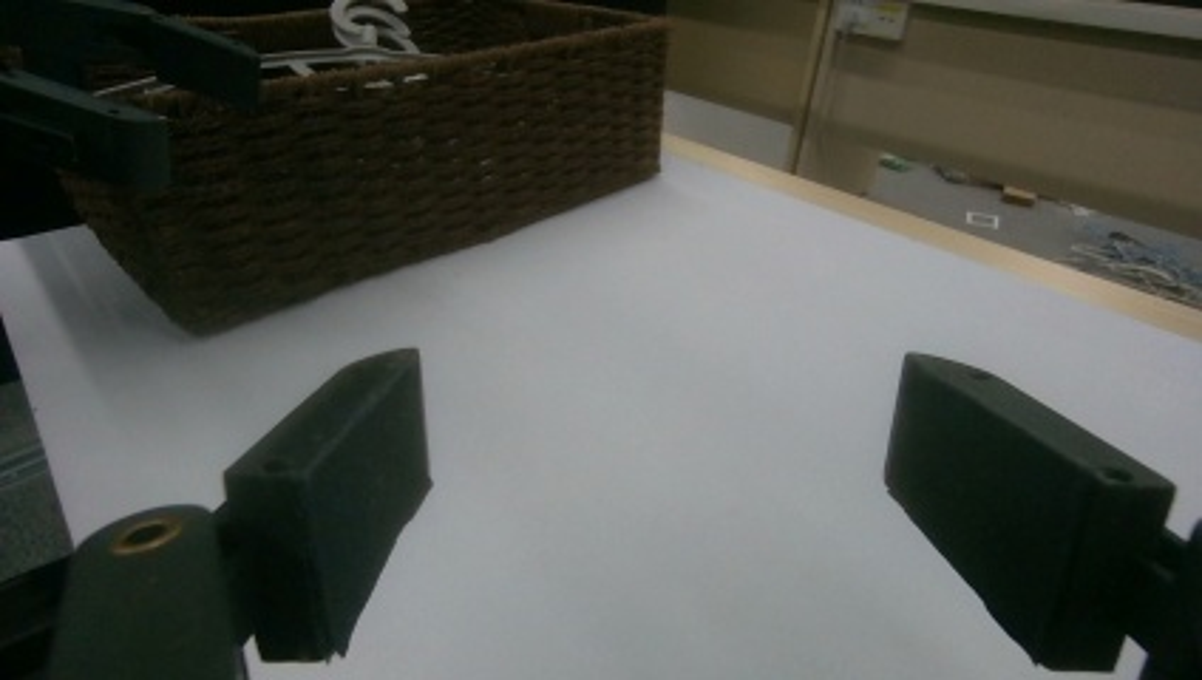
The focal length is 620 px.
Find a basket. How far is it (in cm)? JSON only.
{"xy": [369, 177], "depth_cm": 35.8}
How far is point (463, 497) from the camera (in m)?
0.251
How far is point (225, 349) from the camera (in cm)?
32.4
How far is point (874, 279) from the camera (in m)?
0.404
